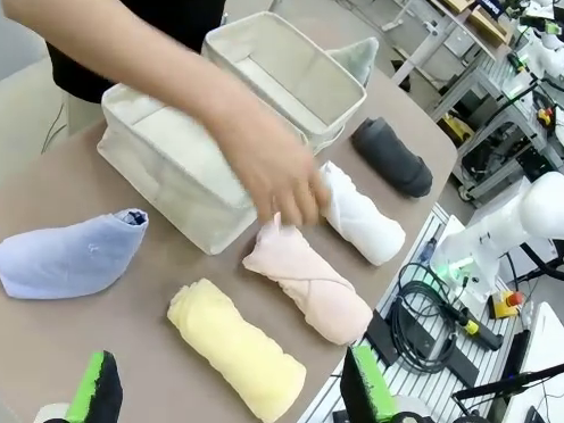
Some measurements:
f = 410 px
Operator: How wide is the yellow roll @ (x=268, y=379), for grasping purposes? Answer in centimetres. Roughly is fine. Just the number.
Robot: 8
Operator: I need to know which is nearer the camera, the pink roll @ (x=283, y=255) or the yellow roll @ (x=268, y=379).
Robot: yellow roll
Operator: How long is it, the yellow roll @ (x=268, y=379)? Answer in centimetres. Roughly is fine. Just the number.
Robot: 22
